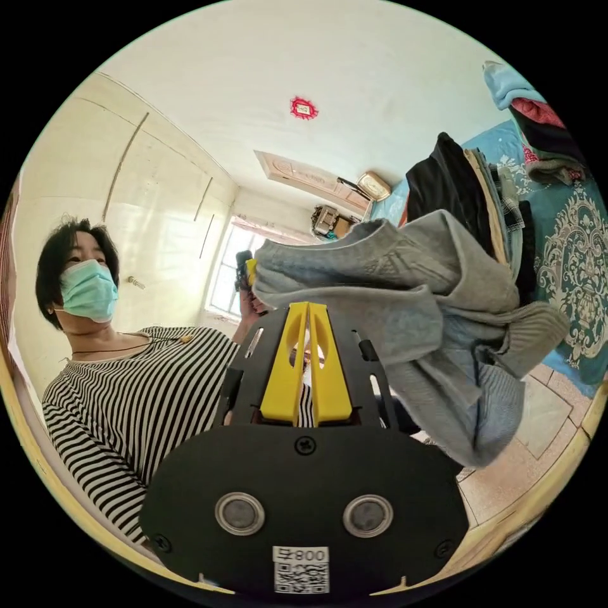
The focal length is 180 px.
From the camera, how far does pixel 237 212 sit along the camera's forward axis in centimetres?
350.2

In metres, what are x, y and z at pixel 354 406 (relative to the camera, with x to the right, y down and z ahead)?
(0.019, 0.037, 0.061)

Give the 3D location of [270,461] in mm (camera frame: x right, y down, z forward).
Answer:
(-10, 44, 40)

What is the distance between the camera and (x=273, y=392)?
0.066m

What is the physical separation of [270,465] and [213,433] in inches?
0.83

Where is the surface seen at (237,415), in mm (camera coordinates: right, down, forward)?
(-25, 39, 57)

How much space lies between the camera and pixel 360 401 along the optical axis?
0.063 m

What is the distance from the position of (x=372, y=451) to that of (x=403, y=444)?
1.1 centimetres

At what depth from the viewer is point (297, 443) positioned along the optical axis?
0.149 feet

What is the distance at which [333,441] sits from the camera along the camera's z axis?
45 mm

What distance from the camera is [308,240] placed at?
3583mm

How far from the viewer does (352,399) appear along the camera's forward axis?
0.210ft

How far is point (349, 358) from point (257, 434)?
0.051 m

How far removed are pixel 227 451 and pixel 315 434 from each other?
28mm

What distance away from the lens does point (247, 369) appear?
0.240 ft

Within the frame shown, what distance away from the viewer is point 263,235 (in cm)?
367.7
